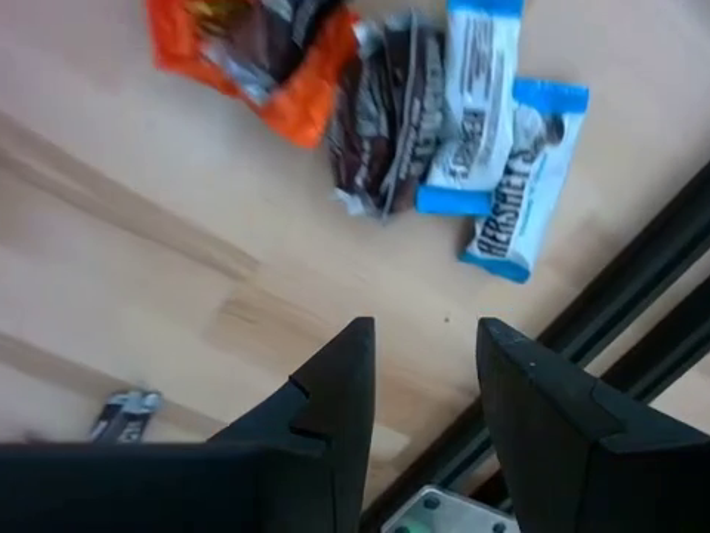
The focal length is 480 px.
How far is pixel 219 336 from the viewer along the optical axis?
0.813 ft

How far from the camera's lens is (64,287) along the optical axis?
0.231m

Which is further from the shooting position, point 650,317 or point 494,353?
point 650,317

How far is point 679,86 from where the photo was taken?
196 mm

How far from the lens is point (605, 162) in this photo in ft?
0.695

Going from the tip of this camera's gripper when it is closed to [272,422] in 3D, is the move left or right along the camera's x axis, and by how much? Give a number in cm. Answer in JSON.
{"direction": "left", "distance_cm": 3.0}

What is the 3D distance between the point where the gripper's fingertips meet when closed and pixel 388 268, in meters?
0.127

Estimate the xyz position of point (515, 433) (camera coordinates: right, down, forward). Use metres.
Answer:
(0.027, 0.028, 0.080)

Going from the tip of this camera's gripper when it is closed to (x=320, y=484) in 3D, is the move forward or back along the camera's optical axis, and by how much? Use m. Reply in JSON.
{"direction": "back", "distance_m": 0.051}

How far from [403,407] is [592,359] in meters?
0.107

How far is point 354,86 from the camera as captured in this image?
0.580ft

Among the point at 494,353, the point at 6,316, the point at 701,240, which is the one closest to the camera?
the point at 494,353

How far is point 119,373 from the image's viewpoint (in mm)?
256

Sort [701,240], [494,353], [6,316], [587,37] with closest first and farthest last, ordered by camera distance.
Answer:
[494,353], [587,37], [701,240], [6,316]

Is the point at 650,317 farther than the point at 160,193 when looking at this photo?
Yes

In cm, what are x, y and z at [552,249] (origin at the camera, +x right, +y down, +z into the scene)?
(9.8, -0.8, 23.2)

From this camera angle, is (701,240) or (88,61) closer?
(88,61)

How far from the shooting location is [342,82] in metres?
0.177

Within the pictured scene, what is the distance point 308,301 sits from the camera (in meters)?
0.240

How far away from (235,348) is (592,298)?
0.185m

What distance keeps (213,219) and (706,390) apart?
0.304 meters

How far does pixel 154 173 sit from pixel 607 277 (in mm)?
220

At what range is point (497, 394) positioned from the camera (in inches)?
3.42

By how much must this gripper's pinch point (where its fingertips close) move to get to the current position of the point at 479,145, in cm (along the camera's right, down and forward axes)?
(3.1, -6.6, 7.9)

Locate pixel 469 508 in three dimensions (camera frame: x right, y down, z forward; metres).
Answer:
(0.069, 0.146, 0.285)

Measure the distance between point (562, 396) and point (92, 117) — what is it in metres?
0.202

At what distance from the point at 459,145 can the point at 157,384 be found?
195 millimetres
